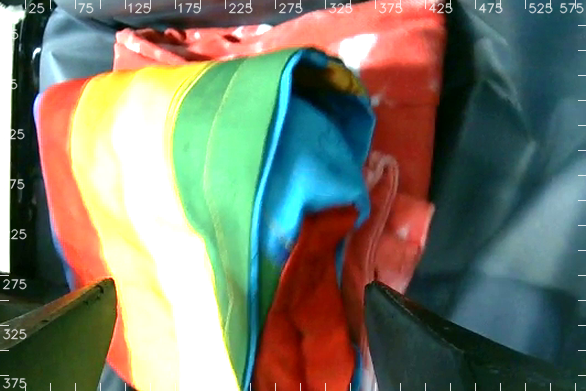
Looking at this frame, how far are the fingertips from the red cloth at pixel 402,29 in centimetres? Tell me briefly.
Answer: roughly 11.6 centimeters
